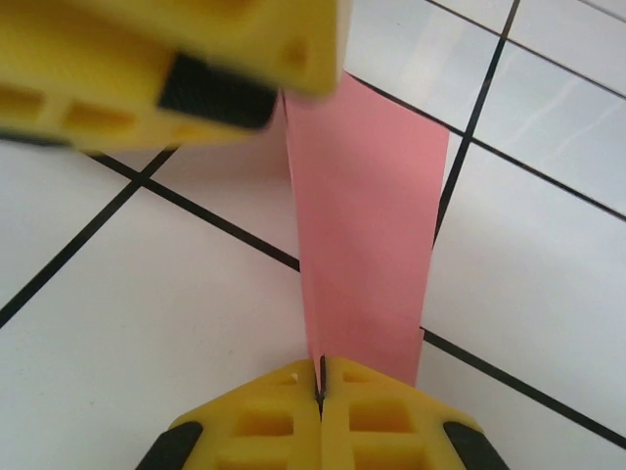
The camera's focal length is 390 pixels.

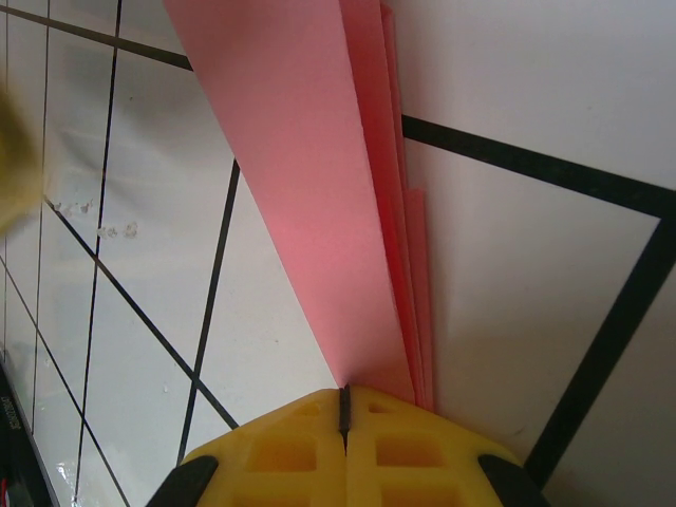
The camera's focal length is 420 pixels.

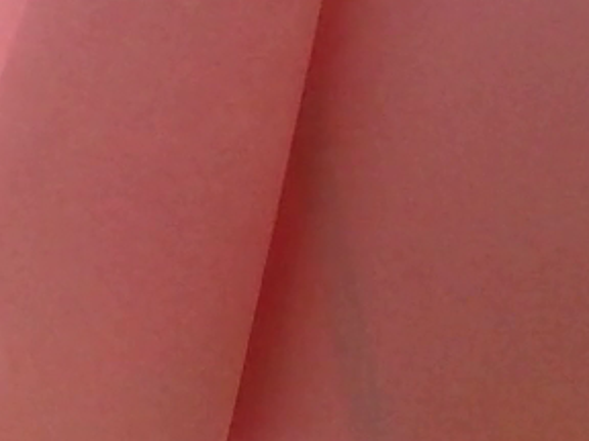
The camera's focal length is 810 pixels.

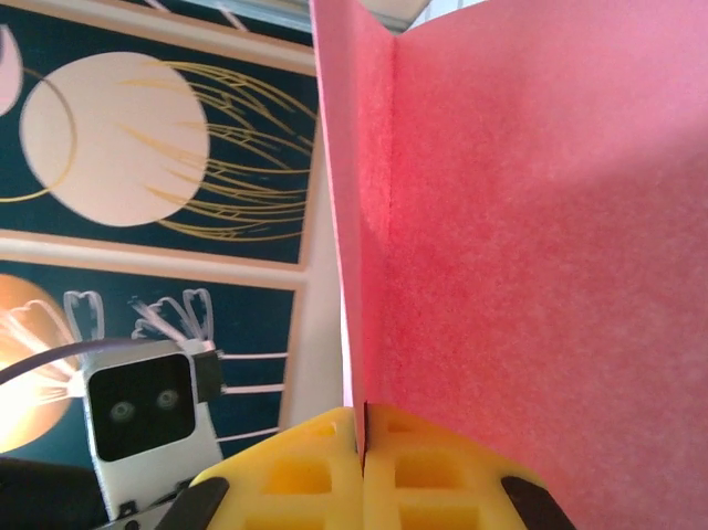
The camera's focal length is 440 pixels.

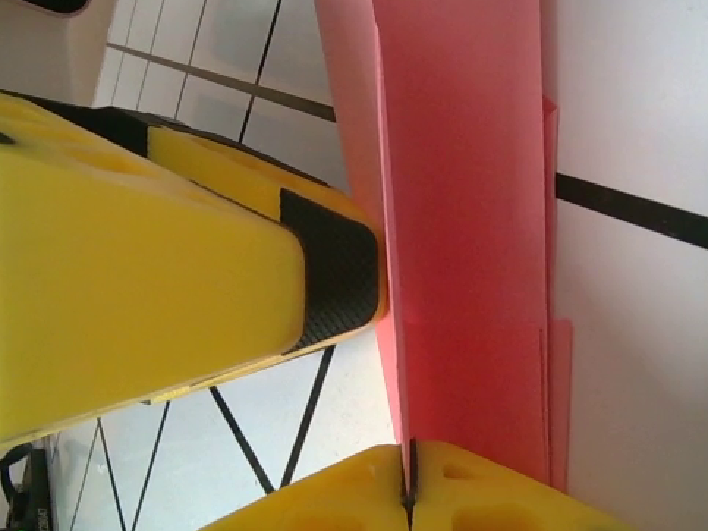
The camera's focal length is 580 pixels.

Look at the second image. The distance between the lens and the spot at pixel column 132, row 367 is 18 cm.
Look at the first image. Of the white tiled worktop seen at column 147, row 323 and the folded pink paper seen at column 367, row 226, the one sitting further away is the folded pink paper.
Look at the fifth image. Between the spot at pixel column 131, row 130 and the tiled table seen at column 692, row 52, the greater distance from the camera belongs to the spot at pixel column 131, row 130.
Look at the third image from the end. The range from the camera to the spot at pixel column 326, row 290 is 7 cm.
